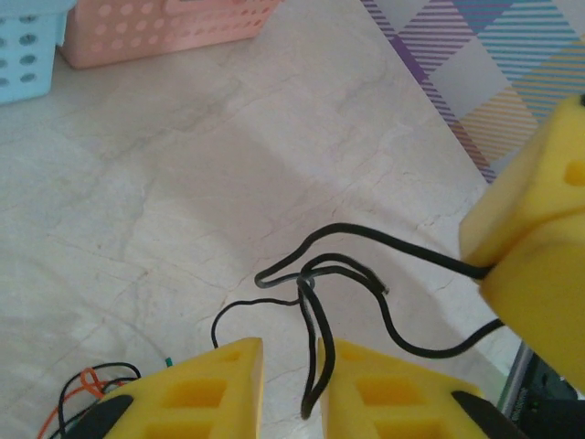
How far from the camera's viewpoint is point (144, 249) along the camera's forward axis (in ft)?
0.75

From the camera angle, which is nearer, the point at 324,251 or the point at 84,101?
the point at 84,101

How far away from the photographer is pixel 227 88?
322mm

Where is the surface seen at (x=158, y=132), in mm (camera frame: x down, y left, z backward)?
(-66, 96, -268)

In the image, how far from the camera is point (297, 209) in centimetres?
31.0

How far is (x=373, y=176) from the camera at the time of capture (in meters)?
0.38

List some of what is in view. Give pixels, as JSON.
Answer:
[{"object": "black cable", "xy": [352, 274]}]

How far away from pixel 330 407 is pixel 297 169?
27.3 centimetres

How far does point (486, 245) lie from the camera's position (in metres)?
0.05

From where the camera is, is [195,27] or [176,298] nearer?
[176,298]

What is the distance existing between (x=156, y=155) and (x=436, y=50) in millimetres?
503

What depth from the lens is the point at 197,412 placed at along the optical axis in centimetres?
5.9

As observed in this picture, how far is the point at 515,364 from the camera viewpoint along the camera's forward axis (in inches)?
15.25

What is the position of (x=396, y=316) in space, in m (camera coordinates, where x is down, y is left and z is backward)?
(0.086, -0.098, -0.321)

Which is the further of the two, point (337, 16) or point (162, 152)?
point (337, 16)

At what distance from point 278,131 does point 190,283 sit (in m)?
0.17

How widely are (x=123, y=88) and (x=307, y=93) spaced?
0.612 ft

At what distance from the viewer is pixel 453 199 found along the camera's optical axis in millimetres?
453
